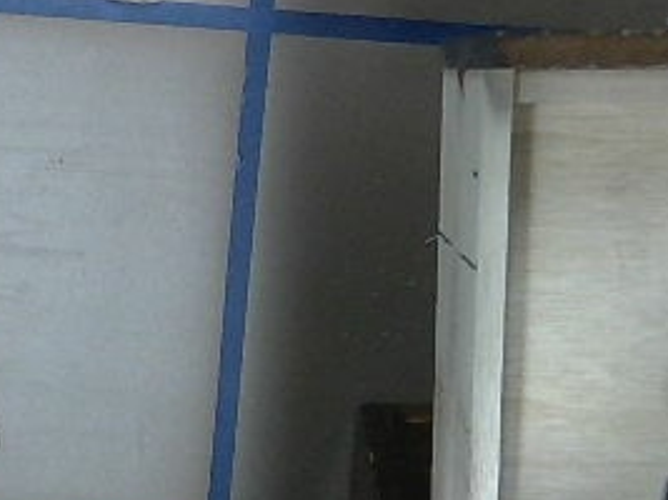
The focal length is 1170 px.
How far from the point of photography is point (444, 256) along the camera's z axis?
1.250 ft

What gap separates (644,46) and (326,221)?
0.211 meters

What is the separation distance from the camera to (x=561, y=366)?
39.0cm

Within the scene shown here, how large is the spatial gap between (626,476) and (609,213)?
0.088 metres

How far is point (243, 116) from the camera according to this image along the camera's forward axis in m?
0.481

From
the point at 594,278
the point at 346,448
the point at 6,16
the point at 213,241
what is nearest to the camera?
the point at 594,278

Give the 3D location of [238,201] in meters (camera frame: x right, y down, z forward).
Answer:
(-0.040, -0.021, 0.491)

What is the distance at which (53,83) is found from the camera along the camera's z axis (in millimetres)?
471

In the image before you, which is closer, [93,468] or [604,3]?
[604,3]

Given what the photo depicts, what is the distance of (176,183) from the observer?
487 millimetres

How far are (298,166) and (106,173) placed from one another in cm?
8.1

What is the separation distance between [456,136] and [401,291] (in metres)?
0.157

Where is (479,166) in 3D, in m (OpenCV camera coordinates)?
(0.040, -0.023, 0.329)

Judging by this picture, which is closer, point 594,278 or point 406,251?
point 594,278

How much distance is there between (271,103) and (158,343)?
0.116 meters

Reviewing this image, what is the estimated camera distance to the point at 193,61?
47.3 centimetres

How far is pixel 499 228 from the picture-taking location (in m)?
0.333

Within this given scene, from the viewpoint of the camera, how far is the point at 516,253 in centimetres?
38.1

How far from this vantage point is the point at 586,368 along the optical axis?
391 millimetres

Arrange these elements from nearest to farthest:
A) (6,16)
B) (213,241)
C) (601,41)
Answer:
(601,41), (6,16), (213,241)

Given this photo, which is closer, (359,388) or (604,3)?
(604,3)

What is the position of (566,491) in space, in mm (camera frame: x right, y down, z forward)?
(76, 80, 398)
